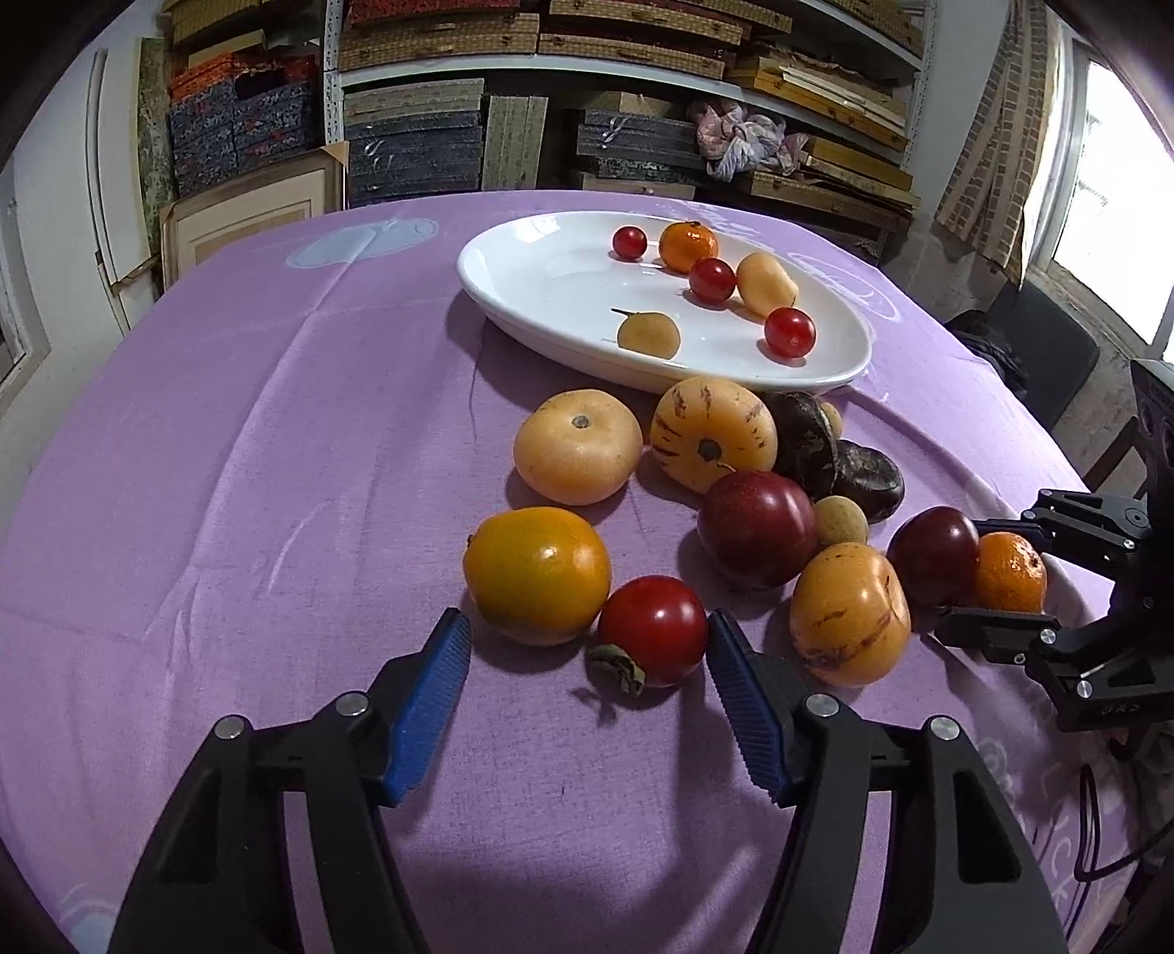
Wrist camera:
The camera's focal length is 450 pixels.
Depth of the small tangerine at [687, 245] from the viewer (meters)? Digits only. 0.290
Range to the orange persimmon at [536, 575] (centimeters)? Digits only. 11.0
